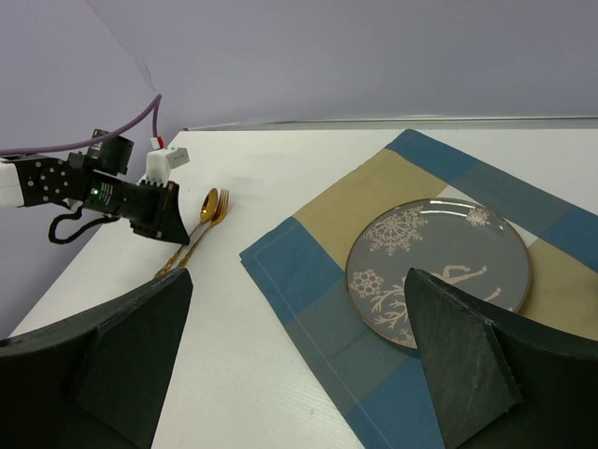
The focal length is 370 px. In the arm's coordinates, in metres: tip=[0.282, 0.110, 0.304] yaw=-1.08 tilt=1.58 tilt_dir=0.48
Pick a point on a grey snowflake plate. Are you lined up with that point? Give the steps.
Grey snowflake plate: at (453, 238)
Spot straight below the gripper: (409, 436)
Offset right in the image: about 0.100 m
Offset up in the image: about 0.214 m
Image right, in the arm's axes = (cos(yaw), sin(yaw)) = (cos(-1.08), sin(-1.08)) = (0.471, -0.882)
Image up, in the arm's axes = (-sin(yaw), cos(yaw)) = (0.882, 0.471)
Move = offset right * image right + offset up * image up = 0.100 * (0.471, -0.882) + 0.214 * (0.882, 0.471) = (0.236, 0.013) m
Target = tip + move = (0.282, 0.110) + (0.236, 0.013) = (0.518, 0.123) m
Distance to move = sqrt(0.236^2 + 0.013^2) = 0.236 m
Lined up (within 0.02 m)? 0.236 >= 0.02, so no
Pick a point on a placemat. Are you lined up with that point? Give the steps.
Placemat: at (372, 378)
Spot straight below the gripper: (409, 436)
Offset right in the image: about -0.029 m
Offset up in the image: about 0.061 m
Image right, in the arm's axes = (cos(yaw), sin(yaw)) = (cos(-1.08), sin(-1.08)) = (0.471, -0.882)
Image up, in the arm's axes = (-sin(yaw), cos(yaw)) = (0.882, 0.471)
Move = offset right * image right + offset up * image up = -0.029 * (0.471, -0.882) + 0.061 * (0.882, 0.471) = (0.040, 0.054) m
Target = tip + move = (0.282, 0.110) + (0.040, 0.054) = (0.322, 0.164) m
Distance to move = sqrt(0.040^2 + 0.054^2) = 0.067 m
Lined up (within 0.02 m)? 0.067 >= 0.02, so no
